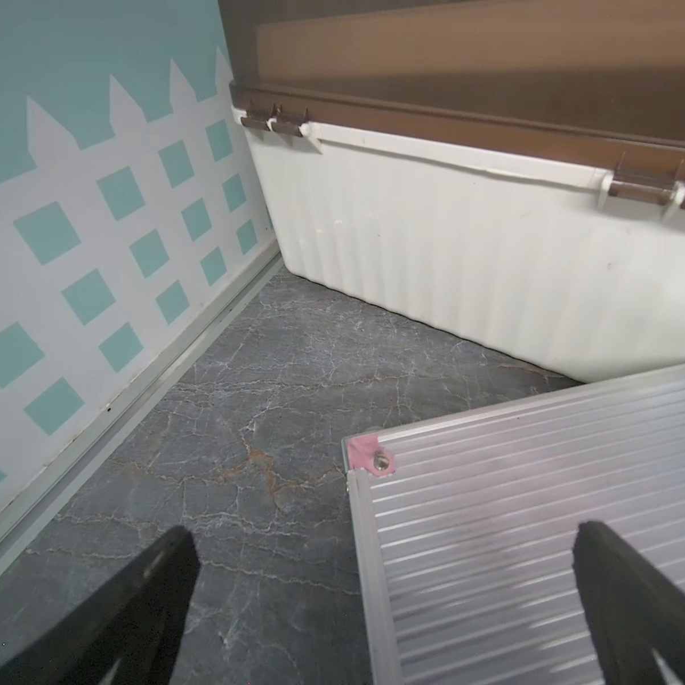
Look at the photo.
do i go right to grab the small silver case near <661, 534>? yes
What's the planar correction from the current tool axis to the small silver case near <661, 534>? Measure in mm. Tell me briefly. You'd move 95 millimeters right and 28 millimeters down.
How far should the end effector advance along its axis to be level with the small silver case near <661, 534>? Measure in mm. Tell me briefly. Around 25 millimeters forward.
